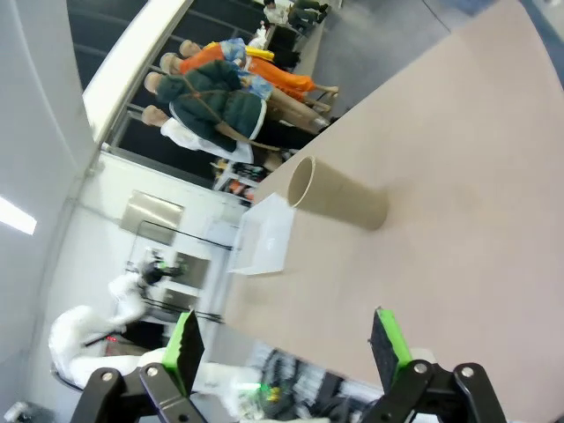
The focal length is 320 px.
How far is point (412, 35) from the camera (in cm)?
208.5
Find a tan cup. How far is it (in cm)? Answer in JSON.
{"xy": [320, 189], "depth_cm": 46.5}
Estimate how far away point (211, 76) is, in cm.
214.3
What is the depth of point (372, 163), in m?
0.613
